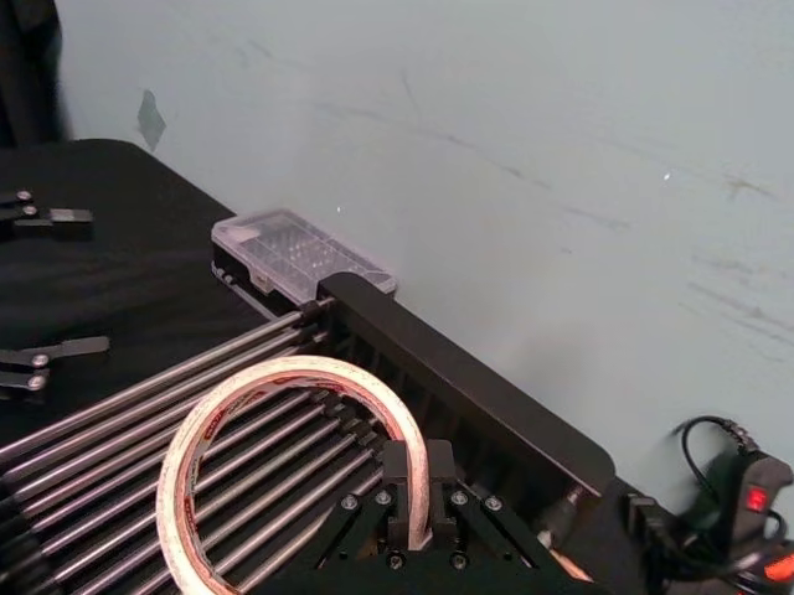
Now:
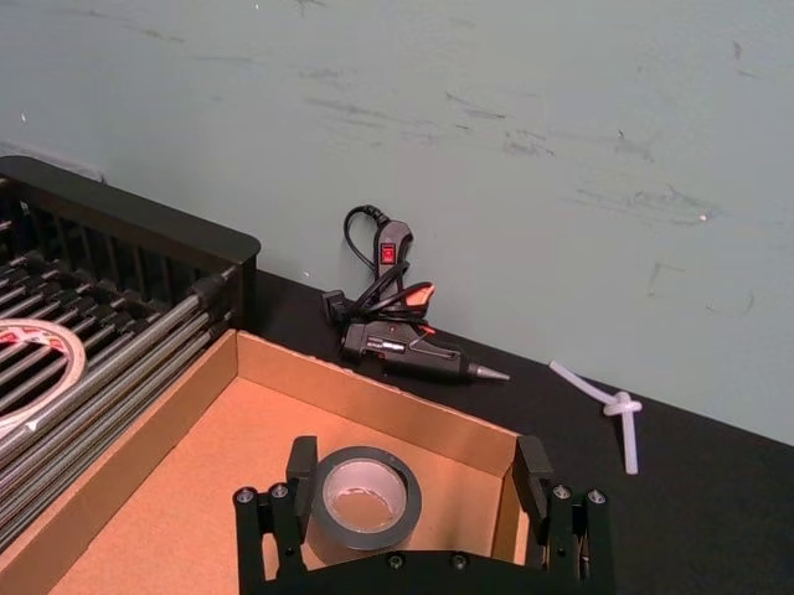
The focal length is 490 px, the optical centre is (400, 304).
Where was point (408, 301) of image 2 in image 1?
[769, 572]
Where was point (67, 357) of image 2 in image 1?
hidden
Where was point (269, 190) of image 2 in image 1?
[591, 356]
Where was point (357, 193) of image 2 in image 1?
[721, 403]
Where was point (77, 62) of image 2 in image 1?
[415, 179]
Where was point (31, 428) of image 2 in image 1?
out of view
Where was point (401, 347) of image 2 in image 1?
out of view
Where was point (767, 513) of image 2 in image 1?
out of view
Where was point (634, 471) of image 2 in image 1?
out of view
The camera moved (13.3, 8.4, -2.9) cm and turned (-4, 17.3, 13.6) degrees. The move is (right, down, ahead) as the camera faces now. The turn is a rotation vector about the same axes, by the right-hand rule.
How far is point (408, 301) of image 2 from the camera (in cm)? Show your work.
Match in image 1: (769, 572)
Lens distortion: small
Without the rotation = (769, 572) rotated by (4, -17.3, -13.6) degrees = (607, 430)
Shift in x = 607 - 408 = 199 px
Pixels from centre = 607 - 400 = 207 px
Depth = (focal length · move right - pixels from centre · move ahead) / shift = (490 · 13.3 - 207 · (-2.9)) / 199 = (6517 - (-600.3)) / 199 = 7117.3 / 199 = 35.8 cm
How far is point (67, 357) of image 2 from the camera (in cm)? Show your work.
Match in image 1: hidden, so can't triangulate
Estimated depth ≈ 30.6 cm
